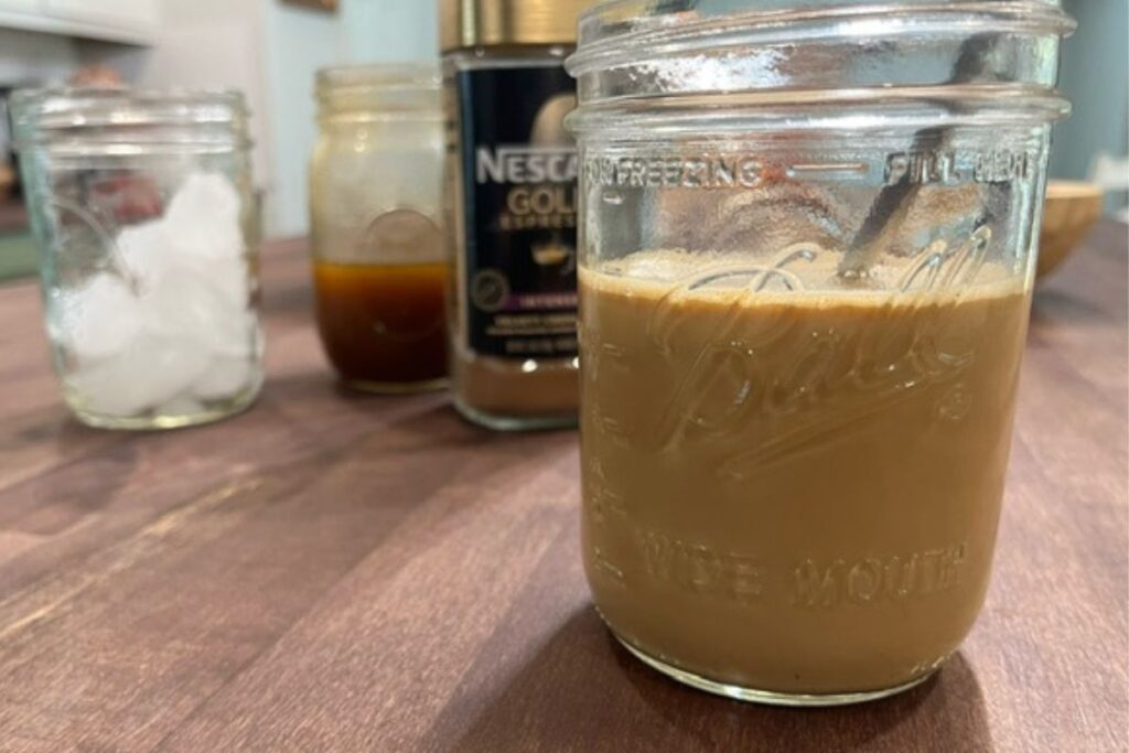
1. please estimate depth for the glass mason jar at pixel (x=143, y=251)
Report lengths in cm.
51.7 cm
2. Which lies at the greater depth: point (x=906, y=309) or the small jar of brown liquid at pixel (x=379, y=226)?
The small jar of brown liquid at pixel (x=379, y=226)
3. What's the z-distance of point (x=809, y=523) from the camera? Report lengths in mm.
351 mm
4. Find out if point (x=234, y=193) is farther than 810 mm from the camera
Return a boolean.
False
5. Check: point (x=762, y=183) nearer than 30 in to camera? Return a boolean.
True
